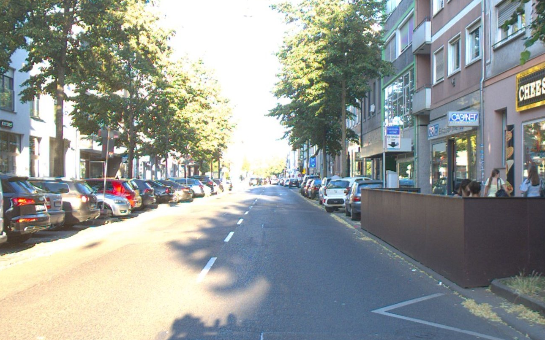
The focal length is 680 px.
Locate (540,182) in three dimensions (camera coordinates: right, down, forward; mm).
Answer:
(6191, 270, 15601)

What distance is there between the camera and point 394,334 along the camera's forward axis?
6.73m

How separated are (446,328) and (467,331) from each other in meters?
0.25

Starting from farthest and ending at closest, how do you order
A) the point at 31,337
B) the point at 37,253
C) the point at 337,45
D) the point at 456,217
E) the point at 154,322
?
the point at 337,45
the point at 37,253
the point at 456,217
the point at 154,322
the point at 31,337

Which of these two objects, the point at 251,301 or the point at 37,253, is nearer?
the point at 251,301

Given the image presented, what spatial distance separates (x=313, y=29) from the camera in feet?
112

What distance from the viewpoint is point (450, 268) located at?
1060 centimetres

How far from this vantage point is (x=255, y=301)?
828 centimetres

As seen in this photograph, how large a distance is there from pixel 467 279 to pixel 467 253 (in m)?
0.37

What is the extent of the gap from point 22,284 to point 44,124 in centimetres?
2830

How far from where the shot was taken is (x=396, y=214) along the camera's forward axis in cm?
1556

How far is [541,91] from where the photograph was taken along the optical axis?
1765cm

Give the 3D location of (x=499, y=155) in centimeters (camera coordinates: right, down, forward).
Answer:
(720, -44, 2151)

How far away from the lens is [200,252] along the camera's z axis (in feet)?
43.4

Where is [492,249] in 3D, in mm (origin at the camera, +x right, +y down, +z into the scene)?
(3157, 1093, 9689)

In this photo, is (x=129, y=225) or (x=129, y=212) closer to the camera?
(x=129, y=225)

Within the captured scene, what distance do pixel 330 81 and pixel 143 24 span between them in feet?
45.3

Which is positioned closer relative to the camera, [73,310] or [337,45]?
[73,310]

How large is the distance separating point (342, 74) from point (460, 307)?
88.1ft

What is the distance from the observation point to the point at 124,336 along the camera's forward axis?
659cm

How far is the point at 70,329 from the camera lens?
682 cm

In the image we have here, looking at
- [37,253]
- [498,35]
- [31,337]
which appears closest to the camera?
[31,337]

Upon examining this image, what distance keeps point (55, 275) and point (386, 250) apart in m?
7.01
